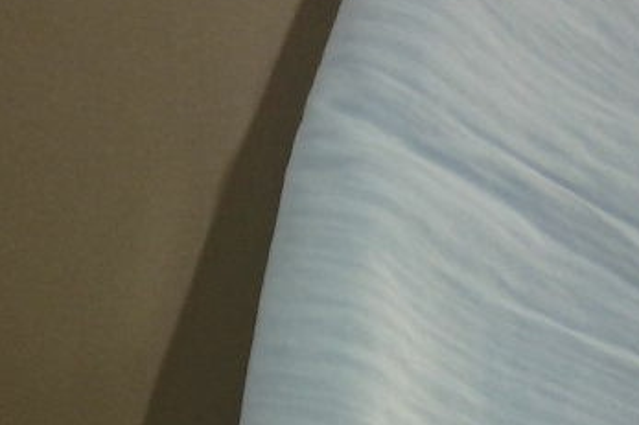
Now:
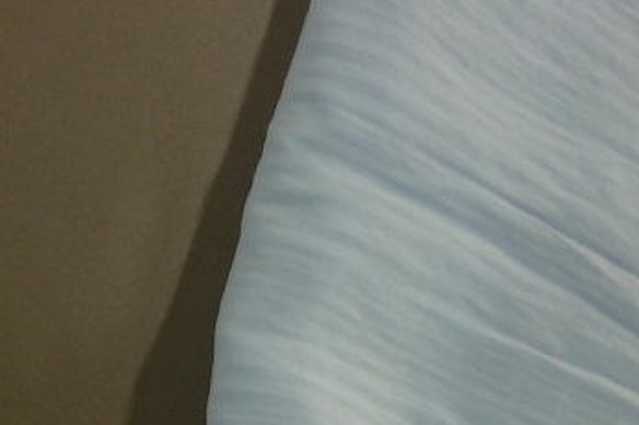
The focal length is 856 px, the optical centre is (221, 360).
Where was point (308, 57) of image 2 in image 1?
[346, 19]
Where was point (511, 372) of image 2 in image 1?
[540, 344]
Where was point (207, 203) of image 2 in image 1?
[239, 165]
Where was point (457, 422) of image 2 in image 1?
[484, 392]
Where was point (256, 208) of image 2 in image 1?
[294, 176]
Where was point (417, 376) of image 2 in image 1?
[445, 345]
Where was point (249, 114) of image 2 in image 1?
[285, 76]
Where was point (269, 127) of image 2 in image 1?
[305, 90]
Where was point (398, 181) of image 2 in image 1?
[433, 147]
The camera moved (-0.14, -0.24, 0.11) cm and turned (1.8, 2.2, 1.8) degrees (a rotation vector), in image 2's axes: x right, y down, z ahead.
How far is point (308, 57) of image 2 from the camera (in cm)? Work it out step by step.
Same point in image 1: (346, 19)
Lens distortion: small
Corrected for the turn = (346, 19) rotated by (-1.8, -2.2, -1.8) degrees = (301, 48)
Parallax in y = 48 − 57 = -9 px, too small to triangulate
Depth ≈ 18.9 cm
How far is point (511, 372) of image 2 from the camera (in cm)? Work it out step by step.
Same point in image 1: (540, 344)
Lens distortion: small
Corrected for the turn = (540, 344) rotated by (-1.8, -2.2, -1.8) degrees = (503, 362)
Parallax in y = 362 − 372 = -10 px
Pixels from centre = 362 − 360 = 2 px
Depth = (focal length × move down − pixels from centre × move ahead) ÷ parallax = (856 × (-0.24) − 2 × 0.11) ÷ (-10) = (-205.44 − 0.22) ÷ (-10) = -205.66 ÷ (-10) = 20.6 cm
